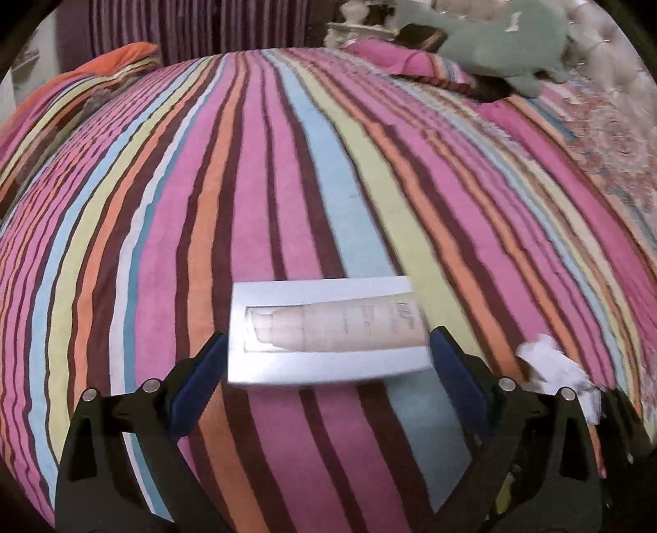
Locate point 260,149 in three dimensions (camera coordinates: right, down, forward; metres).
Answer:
(-0.068, -0.116, 0.222)

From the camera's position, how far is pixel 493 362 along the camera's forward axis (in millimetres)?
129

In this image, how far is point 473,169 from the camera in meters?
0.258

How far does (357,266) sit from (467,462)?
0.461 ft

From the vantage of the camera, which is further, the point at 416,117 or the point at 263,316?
the point at 416,117

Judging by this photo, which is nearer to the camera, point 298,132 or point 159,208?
point 159,208

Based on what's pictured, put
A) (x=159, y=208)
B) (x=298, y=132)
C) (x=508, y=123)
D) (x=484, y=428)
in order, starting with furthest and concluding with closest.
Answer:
(x=508, y=123) → (x=298, y=132) → (x=159, y=208) → (x=484, y=428)

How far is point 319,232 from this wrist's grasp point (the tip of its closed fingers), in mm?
71

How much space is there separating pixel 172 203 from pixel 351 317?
168 mm

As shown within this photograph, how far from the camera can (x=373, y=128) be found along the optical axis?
0.909 ft

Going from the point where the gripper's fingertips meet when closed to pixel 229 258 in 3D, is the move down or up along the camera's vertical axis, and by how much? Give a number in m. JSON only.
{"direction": "up", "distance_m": 0.041}

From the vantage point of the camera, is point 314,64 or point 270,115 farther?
point 314,64

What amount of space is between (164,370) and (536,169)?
22.32 inches

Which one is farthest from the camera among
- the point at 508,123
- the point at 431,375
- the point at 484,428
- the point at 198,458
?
the point at 508,123

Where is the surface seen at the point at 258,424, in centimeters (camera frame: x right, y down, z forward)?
(-3.4, 7.5, 10.1)

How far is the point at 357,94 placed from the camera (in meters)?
0.361

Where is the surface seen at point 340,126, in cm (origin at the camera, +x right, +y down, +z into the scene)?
(1.2, -17.0, 26.8)

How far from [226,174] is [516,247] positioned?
10.73 inches

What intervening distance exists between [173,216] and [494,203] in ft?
0.998

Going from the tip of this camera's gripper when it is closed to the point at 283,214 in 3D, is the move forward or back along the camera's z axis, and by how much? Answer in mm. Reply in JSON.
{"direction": "forward", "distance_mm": 45}

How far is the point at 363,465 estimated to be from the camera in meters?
0.094

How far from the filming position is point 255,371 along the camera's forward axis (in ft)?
0.296

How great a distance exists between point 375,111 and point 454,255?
0.263 meters

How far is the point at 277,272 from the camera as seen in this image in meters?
0.149

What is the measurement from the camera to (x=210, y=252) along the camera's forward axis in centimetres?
15.1

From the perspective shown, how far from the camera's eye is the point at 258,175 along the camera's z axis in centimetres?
19.9

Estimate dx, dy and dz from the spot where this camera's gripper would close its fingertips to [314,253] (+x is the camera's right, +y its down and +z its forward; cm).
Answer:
(-0.9, -4.4, 2.9)
